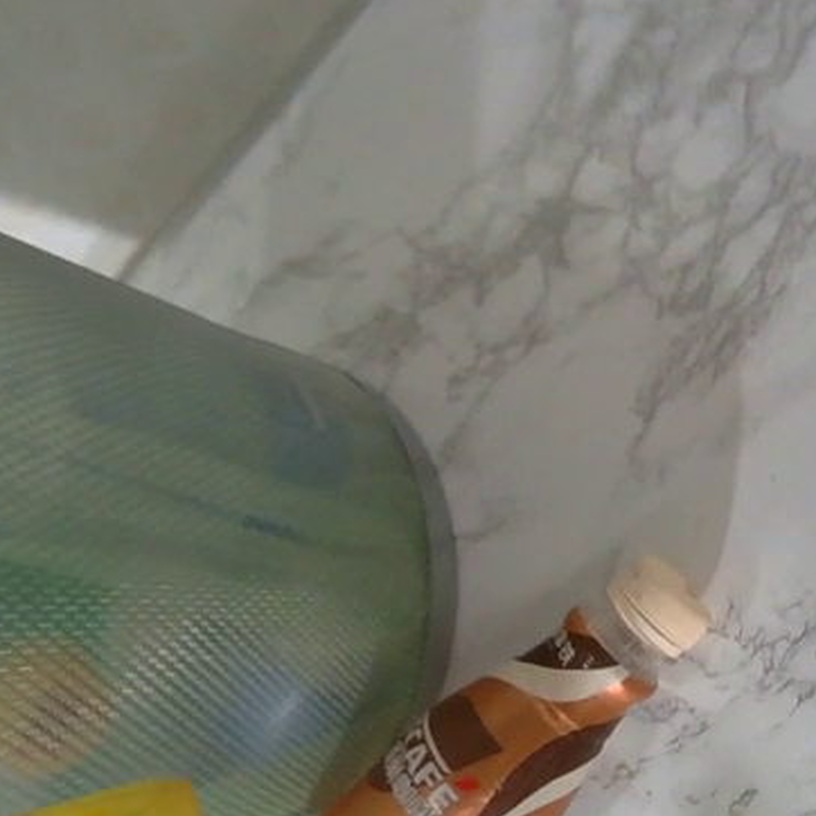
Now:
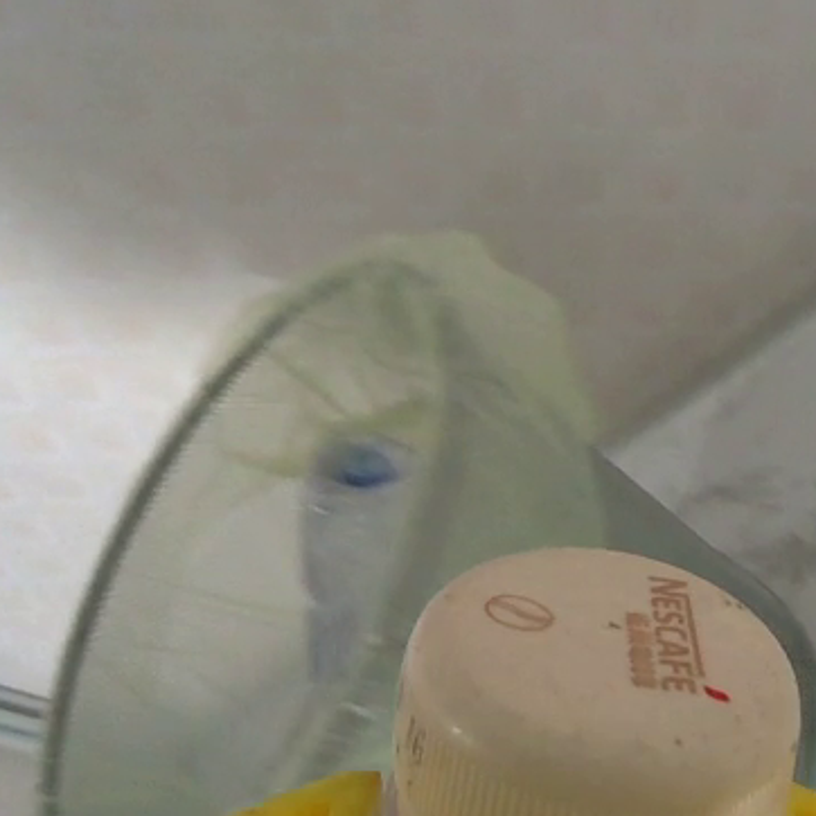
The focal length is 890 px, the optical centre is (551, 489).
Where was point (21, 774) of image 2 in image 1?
out of view
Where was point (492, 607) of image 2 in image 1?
moved
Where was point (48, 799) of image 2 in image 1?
out of view
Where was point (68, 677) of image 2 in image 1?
out of view
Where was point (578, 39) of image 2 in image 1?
out of view
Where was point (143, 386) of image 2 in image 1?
out of view
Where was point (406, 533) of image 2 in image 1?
out of view
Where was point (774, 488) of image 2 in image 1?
[353, 249]
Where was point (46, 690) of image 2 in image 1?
out of view
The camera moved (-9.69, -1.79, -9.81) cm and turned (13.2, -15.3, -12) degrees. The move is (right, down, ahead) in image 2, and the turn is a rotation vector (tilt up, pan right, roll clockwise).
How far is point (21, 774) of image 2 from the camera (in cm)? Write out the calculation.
Same point in image 1: out of view, so can't triangulate
Estimated depth ≈ 83.1 cm
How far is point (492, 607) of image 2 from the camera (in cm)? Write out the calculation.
Same point in image 1: it moved, so can't triangulate
Estimated depth ≈ 7.4 cm
